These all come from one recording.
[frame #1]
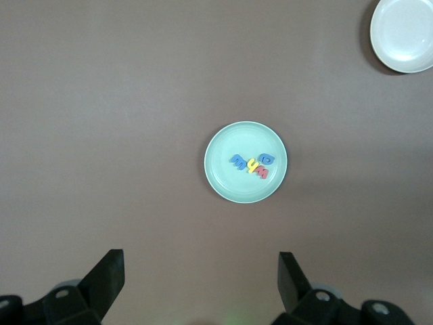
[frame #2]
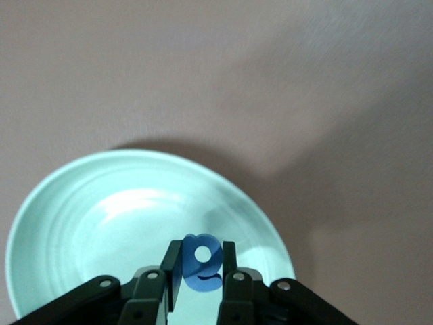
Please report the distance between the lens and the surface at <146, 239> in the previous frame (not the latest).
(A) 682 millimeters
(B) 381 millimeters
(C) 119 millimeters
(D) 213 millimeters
A
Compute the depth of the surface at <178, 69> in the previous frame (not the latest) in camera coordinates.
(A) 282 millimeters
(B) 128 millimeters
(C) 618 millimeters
C
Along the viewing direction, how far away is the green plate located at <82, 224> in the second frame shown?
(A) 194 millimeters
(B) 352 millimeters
A
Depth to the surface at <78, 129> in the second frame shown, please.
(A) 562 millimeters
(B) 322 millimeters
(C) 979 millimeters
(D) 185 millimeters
D
